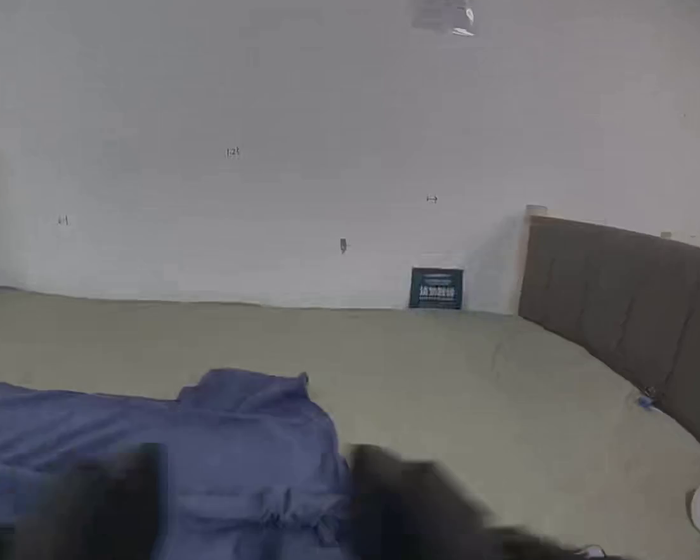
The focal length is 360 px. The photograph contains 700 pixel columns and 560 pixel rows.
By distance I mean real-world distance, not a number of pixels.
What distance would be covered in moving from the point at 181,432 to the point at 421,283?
2.947 feet

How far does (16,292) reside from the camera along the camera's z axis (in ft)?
3.024

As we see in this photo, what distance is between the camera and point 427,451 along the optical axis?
448 millimetres

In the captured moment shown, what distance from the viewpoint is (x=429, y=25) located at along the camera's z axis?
38.87 inches

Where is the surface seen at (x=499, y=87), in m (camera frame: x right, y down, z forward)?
(0.531, -0.624, 1.054)

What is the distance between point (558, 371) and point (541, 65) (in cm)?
103.7

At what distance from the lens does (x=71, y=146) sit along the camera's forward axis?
929mm

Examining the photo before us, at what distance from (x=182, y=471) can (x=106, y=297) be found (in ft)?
3.220

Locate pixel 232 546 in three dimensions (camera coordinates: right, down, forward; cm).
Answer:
(-9.5, 25.0, 26.3)

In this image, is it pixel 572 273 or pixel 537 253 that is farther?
pixel 537 253

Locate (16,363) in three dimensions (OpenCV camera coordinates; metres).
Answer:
(-0.651, 0.168, 0.487)

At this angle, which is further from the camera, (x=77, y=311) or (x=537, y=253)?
(x=537, y=253)

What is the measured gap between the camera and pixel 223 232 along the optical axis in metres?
1.059

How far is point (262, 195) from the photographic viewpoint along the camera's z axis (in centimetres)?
105.1

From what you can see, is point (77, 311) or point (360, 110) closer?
point (77, 311)

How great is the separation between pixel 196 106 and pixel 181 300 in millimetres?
636

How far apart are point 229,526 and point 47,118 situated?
55.33 inches

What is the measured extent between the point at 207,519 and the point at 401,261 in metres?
0.952

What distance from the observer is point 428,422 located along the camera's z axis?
518mm

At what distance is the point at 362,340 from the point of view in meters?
0.824

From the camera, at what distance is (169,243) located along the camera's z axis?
3.427ft
